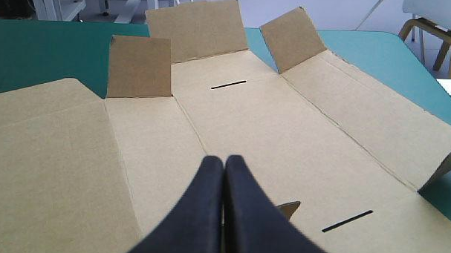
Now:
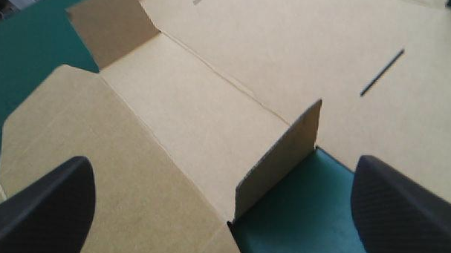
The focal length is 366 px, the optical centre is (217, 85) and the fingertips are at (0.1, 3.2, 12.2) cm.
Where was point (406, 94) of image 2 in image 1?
[360, 247]
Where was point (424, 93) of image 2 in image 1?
out of view
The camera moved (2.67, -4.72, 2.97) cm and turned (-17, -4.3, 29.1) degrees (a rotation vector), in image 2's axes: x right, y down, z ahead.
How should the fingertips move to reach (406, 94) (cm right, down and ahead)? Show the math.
Match in image 1: (360, 247)
Lens distortion: small
With the camera's turn undone = (360, 247) rotated by (17, 4.3, -29.1) degrees = (417, 44)
Disparity in y = 44 − 94 = -50 px
Pixels from centre = 44 − 85 = -41 px
Depth = (focal length × move down − pixels from centre × move ahead) / disparity = (366 × (-4.72) − (-41) × 2.97) / (-50) = (-1727.52 − (-121.77)) / (-50) = -1605.75 / (-50) = 32.1 cm
Right of the camera ≈ 16.3 cm
Down from the camera ≈ 0.8 cm
Offset = (right, down, depth) − fingertips = (16.3, 0.8, 32.1) − (0.1, 3.2, 12.2) = (16.2, -2.4, 19.9) cm
Would the fingertips close on that exact spot? no
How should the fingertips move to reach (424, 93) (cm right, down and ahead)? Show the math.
Match in image 1: out of view, so can't triangulate
Depth ≈ 31.0 cm
Right of the camera = (x − centre x) × depth / focal length = (424 − 217) × 31.0 / 366 = 17.5 cm
Down from the camera = (y − centre y) × depth / focal length = (93 − 85) × 31.0 / 366 = 0.7 cm
Offset = (right, down, depth) − fingertips = (17.5, 0.7, 31.0) − (0.1, 3.2, 12.2) = (17.4, -2.5, 18.8) cm
Would the fingertips close on that exact spot? no
